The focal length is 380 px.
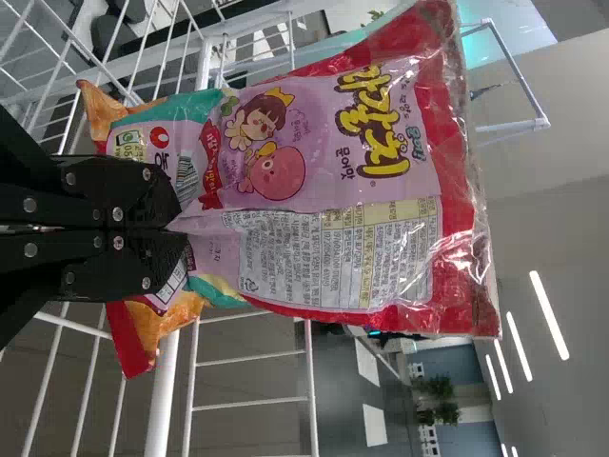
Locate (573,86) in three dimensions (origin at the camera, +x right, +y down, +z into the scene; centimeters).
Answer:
(97.5, -51.8, 136.8)

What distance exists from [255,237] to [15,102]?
0.480 meters

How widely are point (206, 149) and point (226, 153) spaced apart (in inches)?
0.54

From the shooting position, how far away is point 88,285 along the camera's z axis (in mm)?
122

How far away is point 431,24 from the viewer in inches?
7.36

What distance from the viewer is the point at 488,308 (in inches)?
7.03

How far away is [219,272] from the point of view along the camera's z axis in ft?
0.600

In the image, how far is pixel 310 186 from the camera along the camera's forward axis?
0.165 metres

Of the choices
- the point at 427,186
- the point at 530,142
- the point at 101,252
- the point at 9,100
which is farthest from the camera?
the point at 530,142

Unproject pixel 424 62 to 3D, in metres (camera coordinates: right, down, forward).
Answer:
(0.057, -0.080, 0.182)

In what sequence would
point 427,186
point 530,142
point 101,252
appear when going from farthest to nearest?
point 530,142 > point 427,186 > point 101,252

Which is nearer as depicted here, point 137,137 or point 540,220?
point 137,137

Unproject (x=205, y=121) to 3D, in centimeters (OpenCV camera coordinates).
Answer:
(-5.7, -5.7, 20.4)

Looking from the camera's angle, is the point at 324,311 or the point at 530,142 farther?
the point at 530,142

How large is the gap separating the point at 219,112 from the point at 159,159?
0.040 m

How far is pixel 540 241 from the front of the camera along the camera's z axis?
1552mm

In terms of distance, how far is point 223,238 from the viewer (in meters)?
0.177

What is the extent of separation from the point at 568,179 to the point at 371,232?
4.431ft

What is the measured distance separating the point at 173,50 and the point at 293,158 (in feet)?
1.101

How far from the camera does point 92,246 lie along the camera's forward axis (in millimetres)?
122

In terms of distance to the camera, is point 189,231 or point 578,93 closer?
point 189,231

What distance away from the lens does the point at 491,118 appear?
4.696 ft
